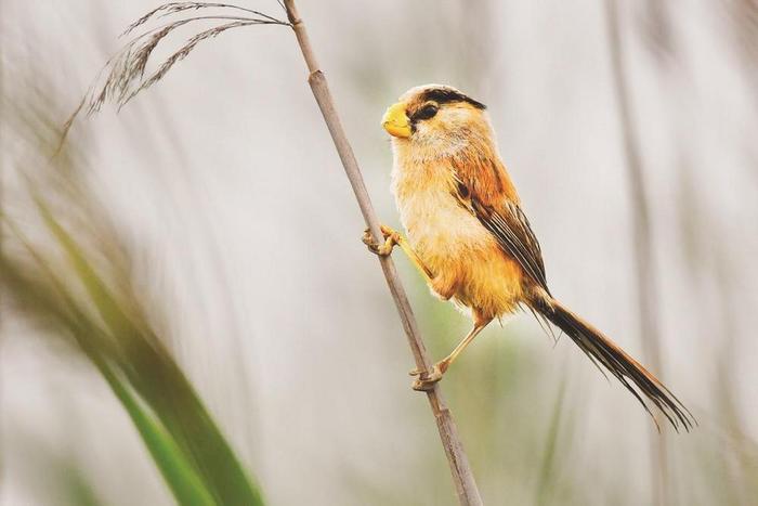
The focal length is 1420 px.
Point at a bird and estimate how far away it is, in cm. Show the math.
Pixel: (483, 234)
Edges: (389, 107), (678, 429)
Apparent size = √((678 − 389)² + (429 − 107)²) = 433 px
Actual size ≈ 17.0 cm
Distance from the camera = focal length × actual size / apparent size = 1420 × 17.0 / 433 = 55.8 cm
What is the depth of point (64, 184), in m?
0.393
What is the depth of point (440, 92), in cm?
55.0
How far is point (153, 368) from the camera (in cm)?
38.3
